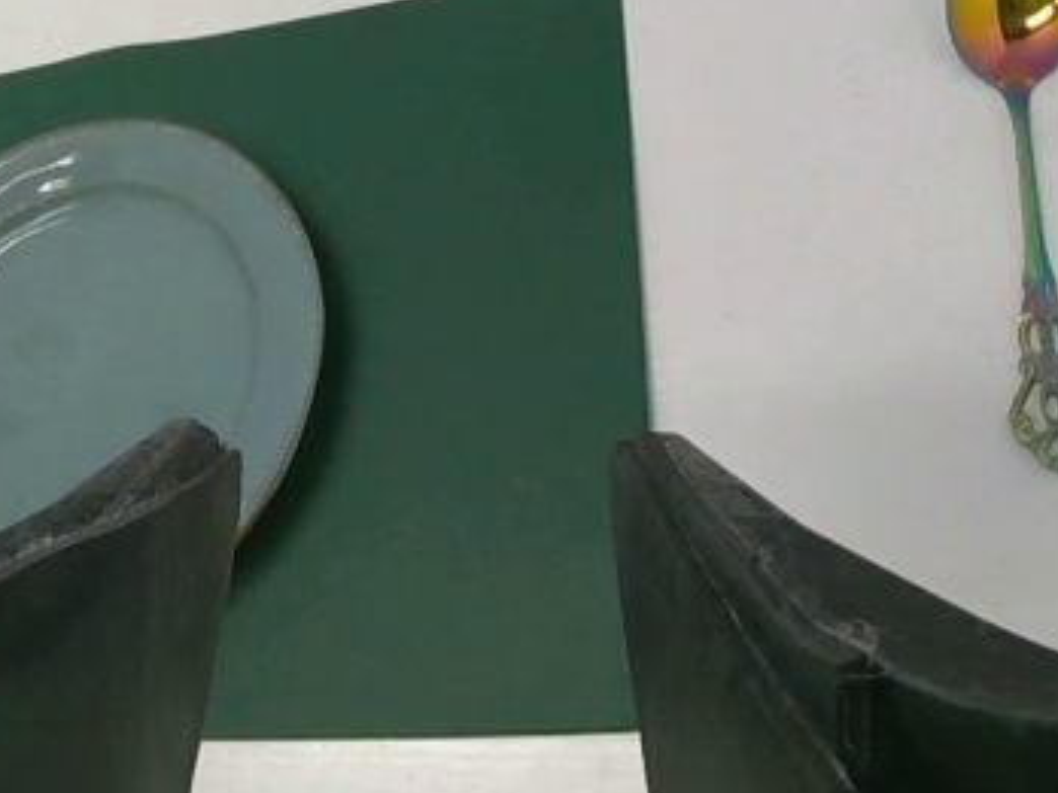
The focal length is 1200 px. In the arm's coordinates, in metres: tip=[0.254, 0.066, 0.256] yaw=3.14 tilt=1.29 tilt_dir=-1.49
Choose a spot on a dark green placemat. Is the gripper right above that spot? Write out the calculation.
Dark green placemat: pixel (424, 593)
Where the gripper would land: (663, 667)
Offset right in the picture ≈ -0.079 m
Offset up in the picture ≈ 0.027 m
Picture right, in the arm's axes = (cos(yaw), sin(yaw)) = (cos(3.14), sin(3.14)) = (-1.000, 0.002)
Picture up, in the arm's axes = (-sin(yaw), cos(yaw)) = (-0.002, -1.000)
Move = offset right × picture right + offset up × picture up = -0.079 × (-1.000, 0.002) + 0.027 × (-0.002, -1.000) = (0.079, -0.027) m
New position = tip + move = (0.254, 0.066) + (0.079, -0.027) = (0.333, 0.039) m
Distance to move = √(0.079² + (-0.027)²) = 0.083 m
Lined up (within 0.02 m)? 0.083 ≥ 0.02, so no
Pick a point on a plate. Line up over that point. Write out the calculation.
Plate: pixel (114, 284)
Where the gripper would land: (663, 667)
Offset right in the picture ≈ -0.210 m
Offset up in the picture ≈ 0.156 m
Picture right, in the arm's axes = (cos(yaw), sin(yaw)) = (cos(3.14), sin(3.14)) = (-1.000, 0.002)
Picture up, in the arm's axes = (-sin(yaw), cos(yaw)) = (-0.002, -1.000)
Move = offset right × picture right + offset up × picture up = -0.210 × (-1.000, 0.002) + 0.156 × (-0.002, -1.000) = (0.210, -0.156) m
New position = tip + move = (0.254, 0.066) + (0.210, -0.156) = (0.464, -0.090) m
Distance to move = √(0.210² + (-0.156)²) = 0.262 m
Lined up before the move (within 0.02 m)? 0.262 ≥ 0.02, so no
